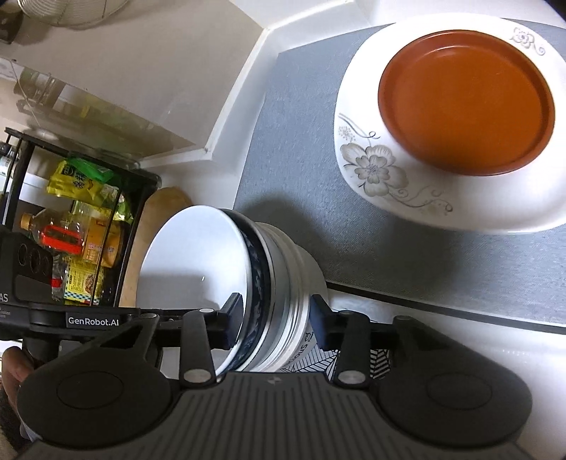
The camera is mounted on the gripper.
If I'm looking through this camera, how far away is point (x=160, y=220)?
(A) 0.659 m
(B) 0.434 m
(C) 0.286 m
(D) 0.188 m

B

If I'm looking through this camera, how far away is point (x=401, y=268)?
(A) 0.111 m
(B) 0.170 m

B

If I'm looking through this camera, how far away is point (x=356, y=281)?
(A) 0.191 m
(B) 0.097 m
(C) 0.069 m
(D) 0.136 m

A

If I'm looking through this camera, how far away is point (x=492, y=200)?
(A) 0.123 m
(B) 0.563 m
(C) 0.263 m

A

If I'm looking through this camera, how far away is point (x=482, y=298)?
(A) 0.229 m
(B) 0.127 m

B

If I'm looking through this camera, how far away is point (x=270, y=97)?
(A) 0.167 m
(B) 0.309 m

B

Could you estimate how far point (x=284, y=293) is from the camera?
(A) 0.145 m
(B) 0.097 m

A

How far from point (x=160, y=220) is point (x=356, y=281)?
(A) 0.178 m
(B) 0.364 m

B

